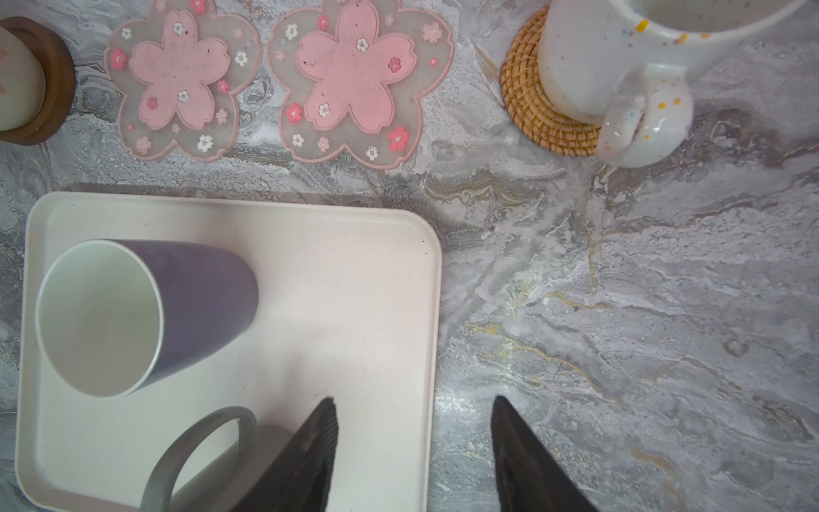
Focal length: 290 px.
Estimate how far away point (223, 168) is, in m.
0.25
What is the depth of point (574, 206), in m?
0.21
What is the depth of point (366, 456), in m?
0.23
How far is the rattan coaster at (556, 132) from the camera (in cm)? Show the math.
True size ≈ 9.1 cm
Opposite edges: (517, 34), (569, 155)
Size in pixels = √((569 − 517)² + (155 − 34)²) = 132 px
Depth = focal length × true size / size in pixels = 290 × 9.1 / 132 = 20.0 cm
